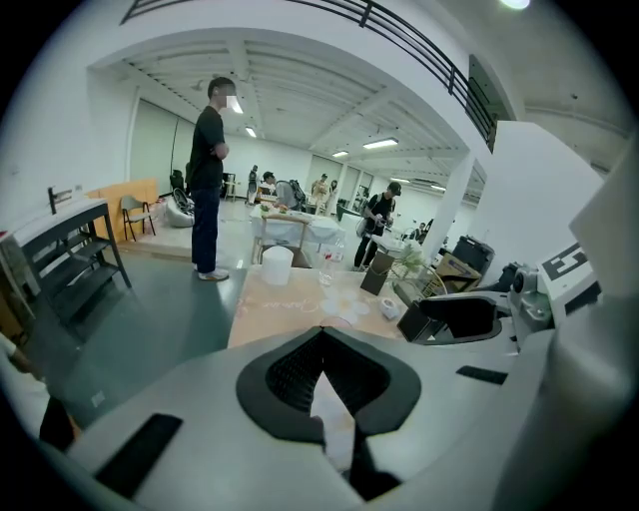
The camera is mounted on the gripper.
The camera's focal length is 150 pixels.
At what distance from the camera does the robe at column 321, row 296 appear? The camera can't see the robe from here.
